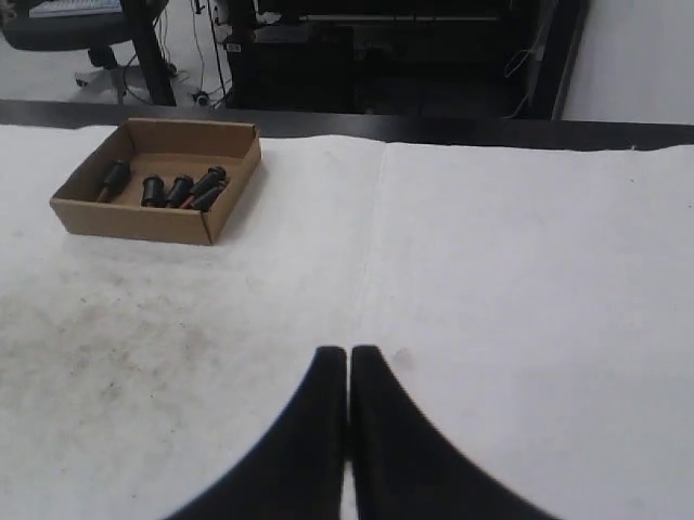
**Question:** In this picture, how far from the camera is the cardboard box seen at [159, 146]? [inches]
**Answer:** 23.9 in.

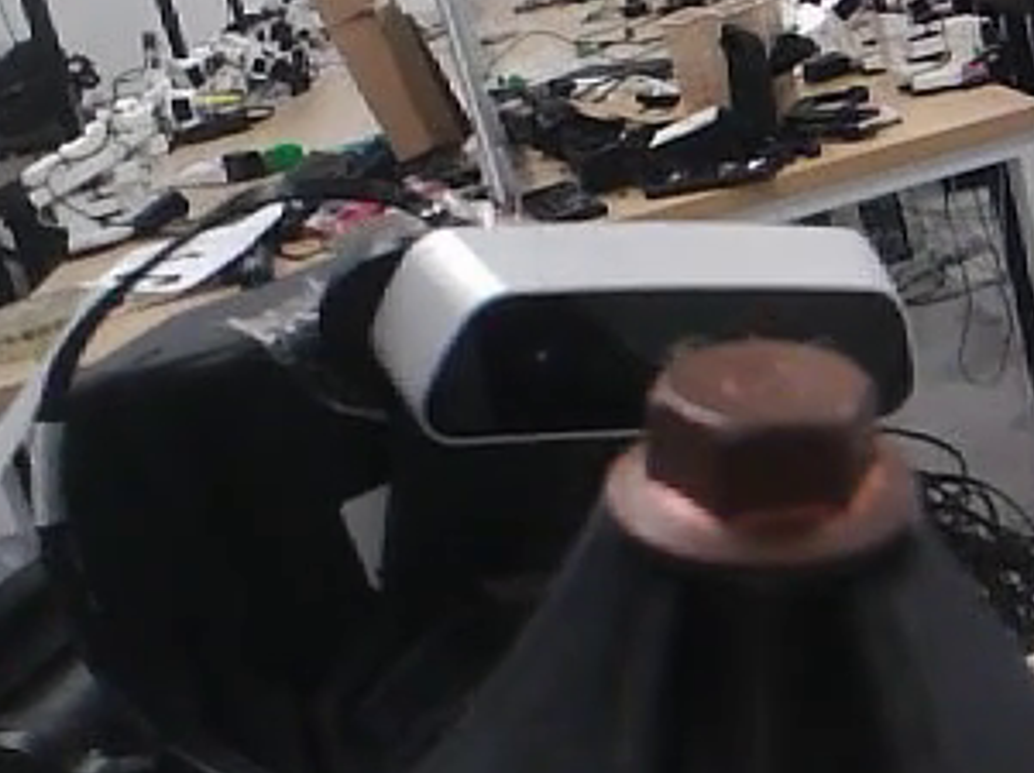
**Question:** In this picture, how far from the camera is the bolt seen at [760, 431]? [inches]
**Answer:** 3.9 in.

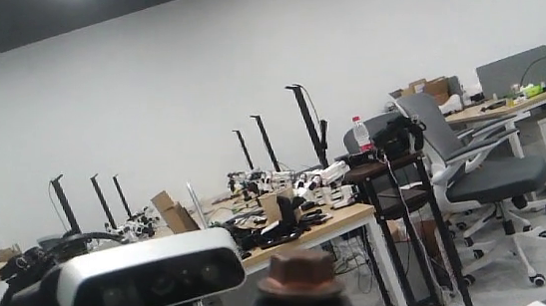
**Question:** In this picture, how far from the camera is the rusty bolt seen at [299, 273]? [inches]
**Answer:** 4.3 in.

